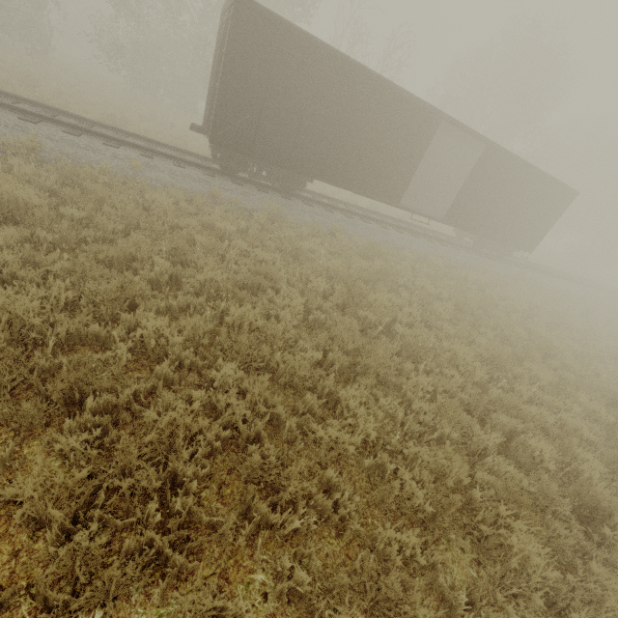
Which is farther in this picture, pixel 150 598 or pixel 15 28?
pixel 15 28

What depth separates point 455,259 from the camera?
1548cm

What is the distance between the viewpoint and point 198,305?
548cm

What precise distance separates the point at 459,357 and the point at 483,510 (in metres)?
3.38

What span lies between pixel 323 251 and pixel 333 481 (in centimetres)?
699

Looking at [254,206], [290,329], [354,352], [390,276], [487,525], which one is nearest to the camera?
[487,525]

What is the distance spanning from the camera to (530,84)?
28828mm

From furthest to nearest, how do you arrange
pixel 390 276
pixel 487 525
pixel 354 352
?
pixel 390 276 → pixel 354 352 → pixel 487 525

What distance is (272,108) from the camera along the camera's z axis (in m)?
9.75

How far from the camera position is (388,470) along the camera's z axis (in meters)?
3.98

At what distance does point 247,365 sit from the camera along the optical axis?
4.72 m

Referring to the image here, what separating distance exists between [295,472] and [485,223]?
16.5 meters

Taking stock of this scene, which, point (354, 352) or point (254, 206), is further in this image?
point (254, 206)

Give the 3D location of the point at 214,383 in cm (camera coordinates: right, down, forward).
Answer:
(-119, 95, 392)

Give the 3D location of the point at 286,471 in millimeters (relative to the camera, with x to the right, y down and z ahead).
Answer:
(-244, 1747, 3318)

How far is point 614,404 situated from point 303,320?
8.69 m

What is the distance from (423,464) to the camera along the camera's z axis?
4.30m

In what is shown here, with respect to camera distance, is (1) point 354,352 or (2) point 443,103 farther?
(2) point 443,103

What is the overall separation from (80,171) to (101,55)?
2152cm

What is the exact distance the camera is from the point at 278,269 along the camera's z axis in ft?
23.7

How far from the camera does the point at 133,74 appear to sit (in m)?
21.4
